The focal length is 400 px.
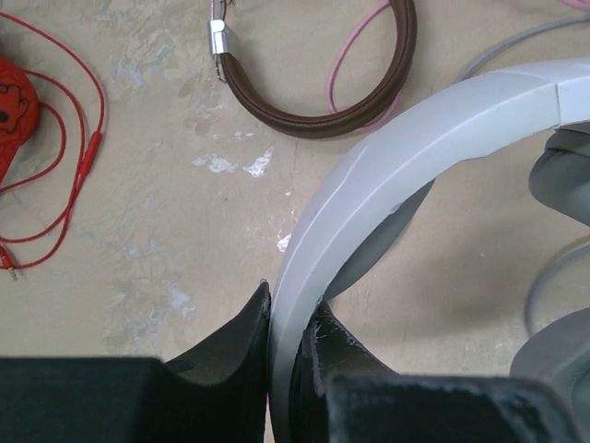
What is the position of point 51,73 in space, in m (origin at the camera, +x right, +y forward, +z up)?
(-0.232, 0.388, 0.141)

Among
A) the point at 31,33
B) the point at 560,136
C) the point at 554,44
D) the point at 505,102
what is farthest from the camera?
the point at 31,33

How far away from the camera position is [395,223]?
0.103 metres

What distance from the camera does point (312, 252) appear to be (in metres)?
0.096

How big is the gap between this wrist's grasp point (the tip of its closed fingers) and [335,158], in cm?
18.9

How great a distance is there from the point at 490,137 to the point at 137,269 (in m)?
0.338

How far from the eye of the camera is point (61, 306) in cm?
38.0

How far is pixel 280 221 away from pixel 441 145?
9.81 inches

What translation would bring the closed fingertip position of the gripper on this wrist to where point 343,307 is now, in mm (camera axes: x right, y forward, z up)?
(38, 165, -42)

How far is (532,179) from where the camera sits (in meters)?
0.130

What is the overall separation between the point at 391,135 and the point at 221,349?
6.3 cm

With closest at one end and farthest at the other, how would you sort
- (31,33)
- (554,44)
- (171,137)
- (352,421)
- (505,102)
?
1. (352,421)
2. (505,102)
3. (554,44)
4. (171,137)
5. (31,33)

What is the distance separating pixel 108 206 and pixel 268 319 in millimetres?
311

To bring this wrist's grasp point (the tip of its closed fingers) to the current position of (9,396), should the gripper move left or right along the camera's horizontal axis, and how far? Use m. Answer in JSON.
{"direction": "left", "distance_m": 0.023}

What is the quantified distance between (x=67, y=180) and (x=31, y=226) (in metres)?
0.059

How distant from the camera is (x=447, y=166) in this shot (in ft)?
0.277

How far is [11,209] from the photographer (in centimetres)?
39.6

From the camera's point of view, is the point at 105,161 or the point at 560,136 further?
the point at 105,161

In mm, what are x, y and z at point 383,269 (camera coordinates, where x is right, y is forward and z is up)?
(70, 306, -38)

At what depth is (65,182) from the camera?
381mm

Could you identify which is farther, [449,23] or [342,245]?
[449,23]

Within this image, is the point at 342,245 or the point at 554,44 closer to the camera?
the point at 342,245

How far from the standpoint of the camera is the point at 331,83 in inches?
12.50

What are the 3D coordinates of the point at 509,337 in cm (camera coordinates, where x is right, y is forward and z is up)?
(15.9, 28.3, -8.6)

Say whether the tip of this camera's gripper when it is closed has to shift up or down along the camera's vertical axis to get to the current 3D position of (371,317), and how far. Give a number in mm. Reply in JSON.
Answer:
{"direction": "down", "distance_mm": 49}

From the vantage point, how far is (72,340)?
1.236 feet

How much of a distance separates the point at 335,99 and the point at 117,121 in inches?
7.88
